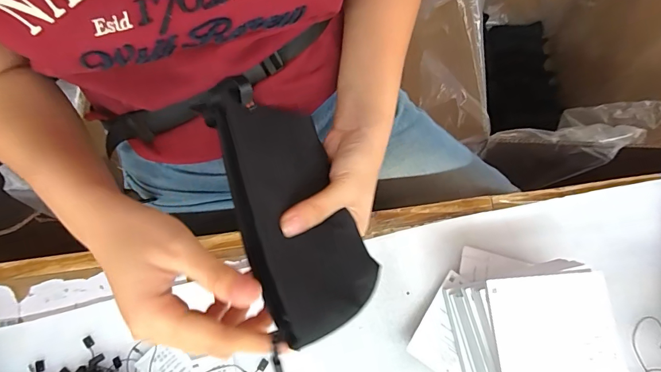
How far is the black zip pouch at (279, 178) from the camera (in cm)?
27.2
